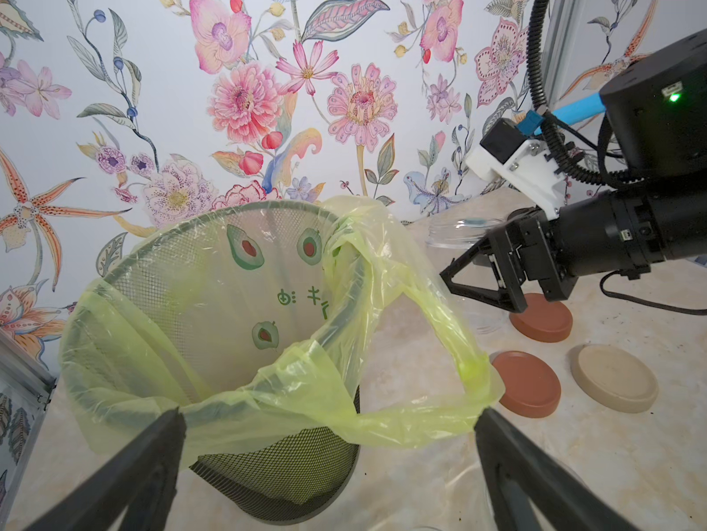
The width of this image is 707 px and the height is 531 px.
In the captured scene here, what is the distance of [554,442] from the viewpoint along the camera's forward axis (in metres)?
0.378

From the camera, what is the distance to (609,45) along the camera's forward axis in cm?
63.6

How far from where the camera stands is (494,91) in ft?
2.298

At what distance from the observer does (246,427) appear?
157 mm

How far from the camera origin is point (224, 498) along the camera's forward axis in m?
0.354

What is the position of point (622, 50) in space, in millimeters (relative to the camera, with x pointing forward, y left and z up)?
(621, -527, 397)

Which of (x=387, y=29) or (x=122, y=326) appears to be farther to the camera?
(x=387, y=29)

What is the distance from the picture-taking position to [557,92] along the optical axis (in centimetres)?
74.7

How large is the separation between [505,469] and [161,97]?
544mm

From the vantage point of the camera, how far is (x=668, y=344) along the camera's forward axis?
0.463 m

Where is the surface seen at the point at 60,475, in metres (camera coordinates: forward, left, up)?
(0.384, 0.405, -0.271)

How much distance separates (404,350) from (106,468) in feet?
1.485

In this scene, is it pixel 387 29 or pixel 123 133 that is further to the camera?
pixel 387 29

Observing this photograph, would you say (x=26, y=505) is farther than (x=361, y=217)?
Yes

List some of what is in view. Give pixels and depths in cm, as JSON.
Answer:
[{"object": "yellow-green liner", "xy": [416, 414], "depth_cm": 19.5}]

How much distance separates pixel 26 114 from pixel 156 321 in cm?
34.0

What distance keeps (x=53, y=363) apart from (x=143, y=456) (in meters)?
0.695

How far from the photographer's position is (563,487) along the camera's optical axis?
7.0cm
